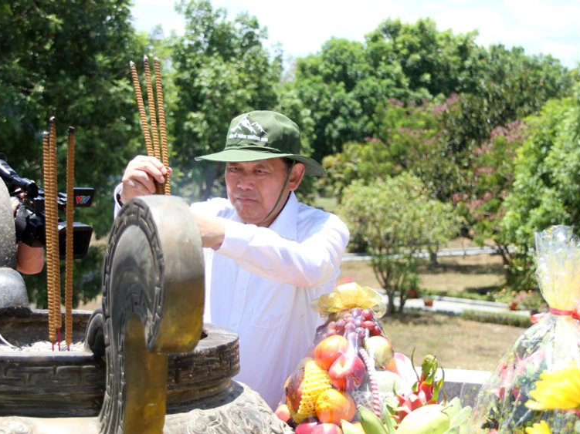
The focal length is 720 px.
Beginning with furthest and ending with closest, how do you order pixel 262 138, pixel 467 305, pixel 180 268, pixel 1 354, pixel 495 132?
1. pixel 495 132
2. pixel 467 305
3. pixel 262 138
4. pixel 1 354
5. pixel 180 268

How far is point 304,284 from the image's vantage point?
2.33 meters

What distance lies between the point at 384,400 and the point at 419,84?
111ft

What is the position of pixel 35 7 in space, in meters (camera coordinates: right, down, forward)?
(-2.81, -2.32, 7.89)

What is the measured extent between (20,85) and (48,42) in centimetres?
74

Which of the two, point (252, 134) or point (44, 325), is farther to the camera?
point (252, 134)

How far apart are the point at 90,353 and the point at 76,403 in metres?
0.11

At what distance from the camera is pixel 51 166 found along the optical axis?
1.74 m

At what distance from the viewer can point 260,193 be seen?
2691mm

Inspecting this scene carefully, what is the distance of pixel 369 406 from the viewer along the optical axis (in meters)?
2.06

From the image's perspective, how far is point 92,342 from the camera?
5.03 feet

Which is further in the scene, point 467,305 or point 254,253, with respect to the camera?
point 467,305

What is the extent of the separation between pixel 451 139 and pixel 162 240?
2089 cm

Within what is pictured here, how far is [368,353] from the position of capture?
2176 millimetres

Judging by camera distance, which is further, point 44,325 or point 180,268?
point 44,325

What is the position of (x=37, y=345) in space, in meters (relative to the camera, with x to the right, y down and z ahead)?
(-0.77, 0.39, 2.18)

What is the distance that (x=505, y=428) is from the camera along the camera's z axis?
1850 millimetres

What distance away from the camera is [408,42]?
115ft

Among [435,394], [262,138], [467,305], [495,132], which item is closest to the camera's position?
[435,394]

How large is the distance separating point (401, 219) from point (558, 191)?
5.20 metres

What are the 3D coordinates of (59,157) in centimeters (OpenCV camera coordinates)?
(-252, -65, 780)

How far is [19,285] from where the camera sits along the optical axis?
2194 mm

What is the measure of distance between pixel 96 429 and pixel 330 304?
102cm
